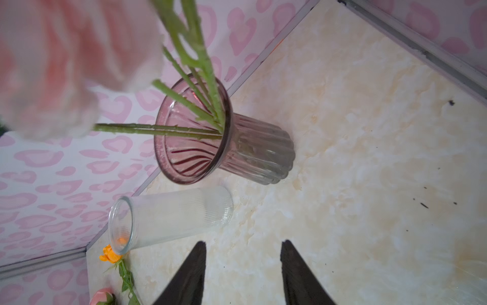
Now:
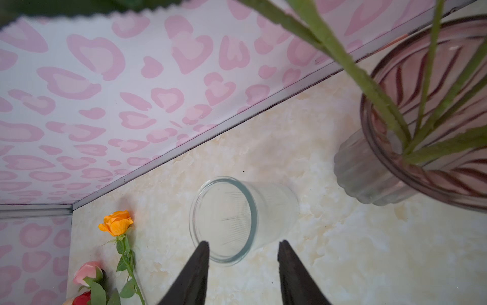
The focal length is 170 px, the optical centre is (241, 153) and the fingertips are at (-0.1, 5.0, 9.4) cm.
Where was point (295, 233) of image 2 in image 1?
[233, 222]
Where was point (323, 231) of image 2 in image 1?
[250, 214]
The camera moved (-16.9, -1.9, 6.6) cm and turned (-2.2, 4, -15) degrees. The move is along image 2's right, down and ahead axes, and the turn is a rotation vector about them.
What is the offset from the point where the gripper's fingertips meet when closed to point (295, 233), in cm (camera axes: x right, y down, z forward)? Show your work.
In image 1: (233, 222)
Lens distortion: small
With the camera's turn undone = (233, 222) rotated by (2.2, -4, 15) degrees = (205, 209)
Disparity in x = 205 − 295 = -90 px
Pixels from centre = 205 − 241 = -36 px
Depth = (focal length × move right − pixels from centre × move ahead) ÷ disparity = (170 × (-16.9) − (-36) × 6.6) ÷ (-90) = (-2873 − (-237.6)) ÷ (-90) = -2635.4 ÷ (-90) = 29.3 cm
Right of the camera ≈ 9.2 cm
Down from the camera ≈ 12.9 cm
Offset = (right, down, depth) − fingertips = (9.2, 12.9, 29.3) − (-0.1, 5.0, 9.4) = (9.3, 7.9, 19.9) cm
Is that point where the fingertips would close? no
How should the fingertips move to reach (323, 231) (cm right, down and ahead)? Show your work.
In image 1: (250, 214)
Lens distortion: small
With the camera's turn undone = (250, 214) rotated by (2.2, -4, 15) degrees = (223, 206)
Disparity in x = 223 − 323 = -100 px
Pixels from centre = 223 − 241 = -18 px
Depth = (focal length × move right − pixels from centre × move ahead) ÷ disparity = (170 × (-16.9) − (-18) × 6.6) ÷ (-100) = (-2873 − (-118.8)) ÷ (-100) = -2754.2 ÷ (-100) = 27.5 cm
Right of the camera ≈ 13.2 cm
Down from the camera ≈ 11.8 cm
Offset = (right, down, depth) − fingertips = (13.2, 11.8, 27.5) − (-0.1, 5.0, 9.4) = (13.3, 6.8, 18.1) cm
Is that point where the fingertips would close? no
